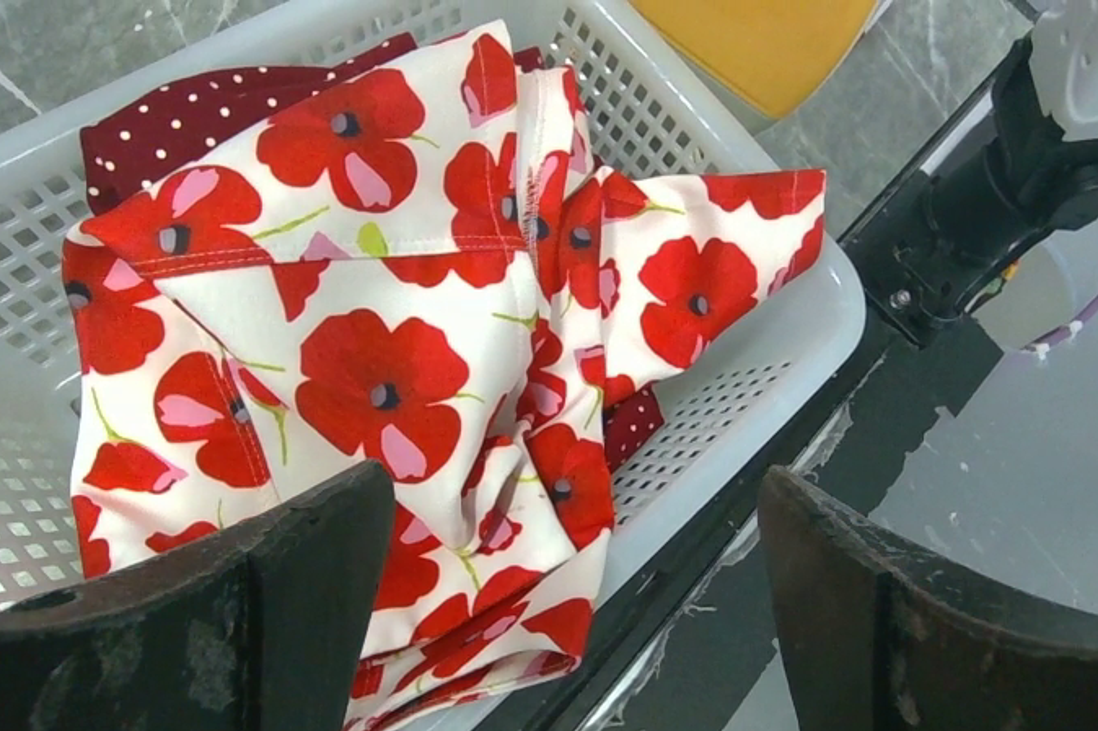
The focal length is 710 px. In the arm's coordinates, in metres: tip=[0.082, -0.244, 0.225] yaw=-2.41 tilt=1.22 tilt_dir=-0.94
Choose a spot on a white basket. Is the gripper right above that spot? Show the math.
White basket: pixel (2, 196)
Where the gripper would land: (493, 542)
Gap right in the image: about -0.186 m
Gap up in the image: about 0.115 m
Image right, in the arm's axes = (cos(yaw), sin(yaw)) = (cos(-2.41), sin(-2.41)) = (-0.744, -0.668)
Image up, in the arm's axes = (-sin(yaw), cos(yaw)) = (0.668, -0.744)
Move = gap right * image right + gap up * image up = -0.186 * (-0.744, -0.668) + 0.115 * (0.668, -0.744) = (0.215, 0.039) m
New position = tip + move = (0.082, -0.244) + (0.215, 0.039) = (0.297, -0.205) m
Distance to move = sqrt(0.215^2 + 0.039^2) = 0.219 m
Lined up (within 0.02 m)? 0.219 >= 0.02, so no
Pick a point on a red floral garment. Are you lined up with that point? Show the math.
Red floral garment: pixel (395, 354)
Where the gripper would land: (493, 542)
Gap right in the image: about -0.043 m
Gap up in the image: about 0.060 m
Image right, in the arm's axes = (cos(yaw), sin(yaw)) = (cos(-2.41), sin(-2.41)) = (-0.744, -0.668)
Image up, in the arm's axes = (-sin(yaw), cos(yaw)) = (0.668, -0.744)
Move = gap right * image right + gap up * image up = -0.043 * (-0.744, -0.668) + 0.060 * (0.668, -0.744) = (0.072, -0.016) m
New position = tip + move = (0.082, -0.244) + (0.072, -0.016) = (0.154, -0.260) m
Distance to move = sqrt(0.072^2 + (-0.016)^2) = 0.074 m
Lined up (within 0.02 m)? 0.074 >= 0.02, so no
